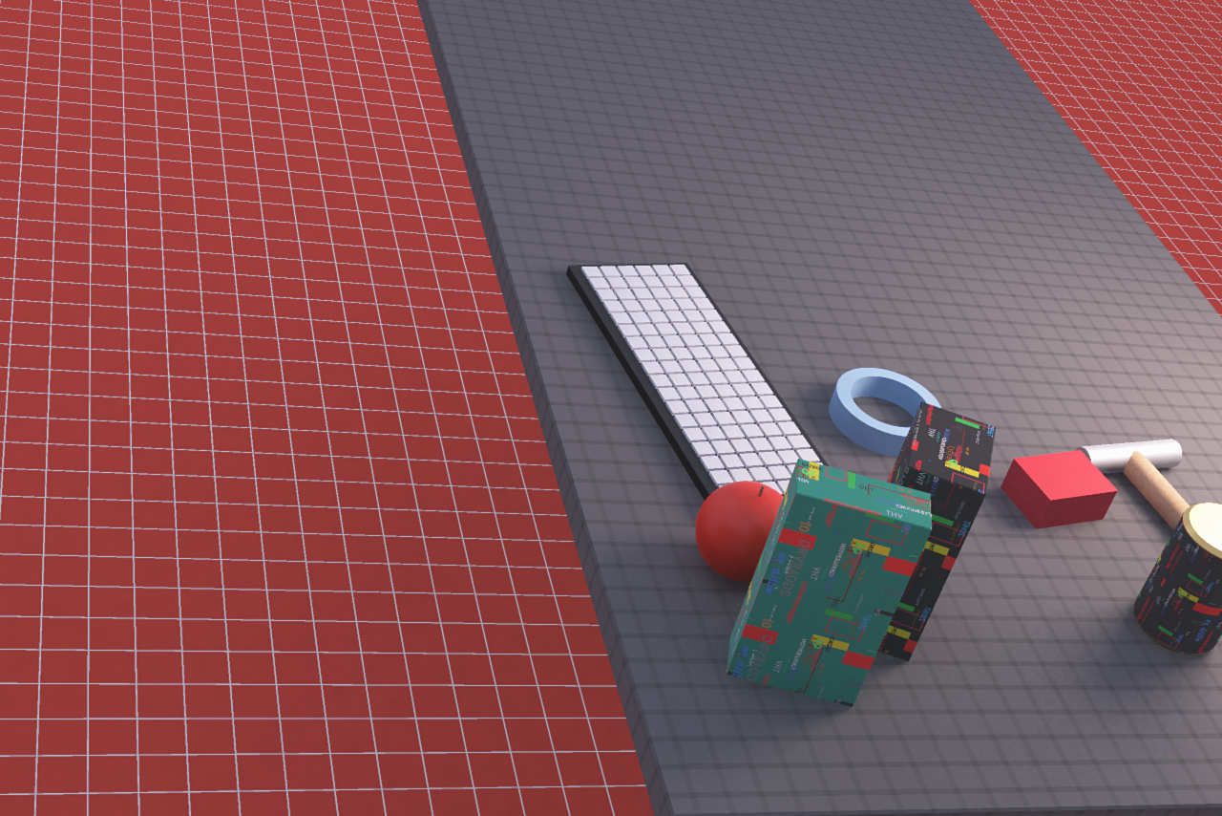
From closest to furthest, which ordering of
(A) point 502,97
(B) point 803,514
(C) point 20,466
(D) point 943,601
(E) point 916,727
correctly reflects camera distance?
(B) point 803,514
(E) point 916,727
(D) point 943,601
(A) point 502,97
(C) point 20,466

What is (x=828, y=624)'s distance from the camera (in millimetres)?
1327

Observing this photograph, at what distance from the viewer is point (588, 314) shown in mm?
1715

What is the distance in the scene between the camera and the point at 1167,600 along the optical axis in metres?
1.50

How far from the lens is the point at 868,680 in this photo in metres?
1.40

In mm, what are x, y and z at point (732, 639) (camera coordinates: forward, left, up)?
(1383, -92, -176)

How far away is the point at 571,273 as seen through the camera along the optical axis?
174.7 cm

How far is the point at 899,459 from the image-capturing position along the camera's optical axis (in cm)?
141.4

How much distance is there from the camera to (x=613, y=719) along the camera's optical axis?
243.9 cm

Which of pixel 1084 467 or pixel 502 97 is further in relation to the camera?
pixel 502 97

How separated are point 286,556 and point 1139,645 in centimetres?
136.1

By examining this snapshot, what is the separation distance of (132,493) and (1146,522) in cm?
147.7

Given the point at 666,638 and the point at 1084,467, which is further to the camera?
the point at 1084,467

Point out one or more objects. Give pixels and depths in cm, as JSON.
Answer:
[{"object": "can", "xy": [1186, 585], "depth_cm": 148.1}]

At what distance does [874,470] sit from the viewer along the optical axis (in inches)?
63.91

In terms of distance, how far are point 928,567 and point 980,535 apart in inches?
8.84

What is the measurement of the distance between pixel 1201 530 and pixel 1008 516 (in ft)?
0.63

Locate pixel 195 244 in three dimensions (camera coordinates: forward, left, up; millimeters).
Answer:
(3096, 707, 278)
